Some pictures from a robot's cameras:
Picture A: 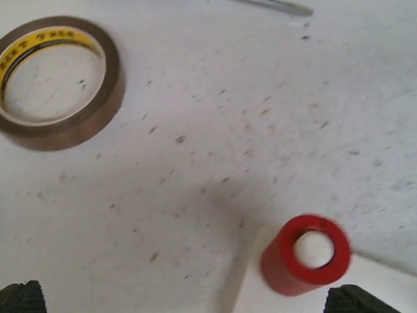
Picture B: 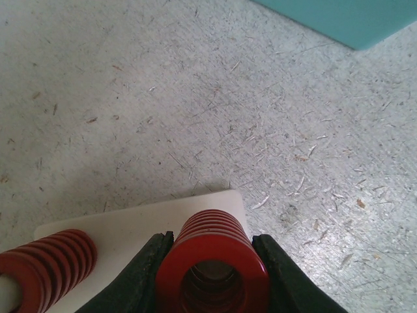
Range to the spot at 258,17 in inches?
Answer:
Around 6.7 inches.
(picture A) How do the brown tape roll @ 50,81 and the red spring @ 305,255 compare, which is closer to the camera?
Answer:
The red spring.
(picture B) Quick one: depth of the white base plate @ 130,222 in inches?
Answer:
Around 6.1 inches.
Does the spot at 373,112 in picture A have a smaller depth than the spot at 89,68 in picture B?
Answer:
No.
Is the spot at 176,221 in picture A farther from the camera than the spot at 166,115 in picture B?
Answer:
Yes.
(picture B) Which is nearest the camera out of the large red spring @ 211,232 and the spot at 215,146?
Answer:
The large red spring @ 211,232.
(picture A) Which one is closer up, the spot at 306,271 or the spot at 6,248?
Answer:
The spot at 306,271.
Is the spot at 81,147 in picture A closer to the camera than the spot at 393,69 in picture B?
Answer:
No.
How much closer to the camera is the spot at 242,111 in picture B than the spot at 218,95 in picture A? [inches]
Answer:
3.8 inches.
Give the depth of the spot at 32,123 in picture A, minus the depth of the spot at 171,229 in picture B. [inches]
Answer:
4.0 inches.
